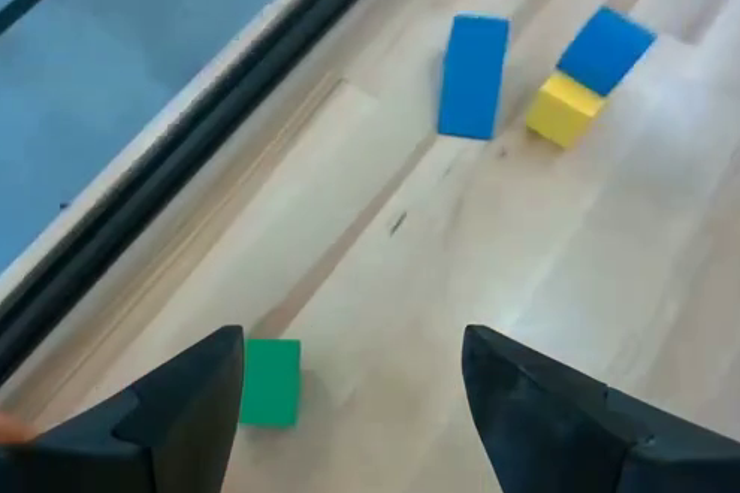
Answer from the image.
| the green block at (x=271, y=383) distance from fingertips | 4.3 inches |
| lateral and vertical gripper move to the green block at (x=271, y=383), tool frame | 1.1 inches to the left, then 2.6 inches down |
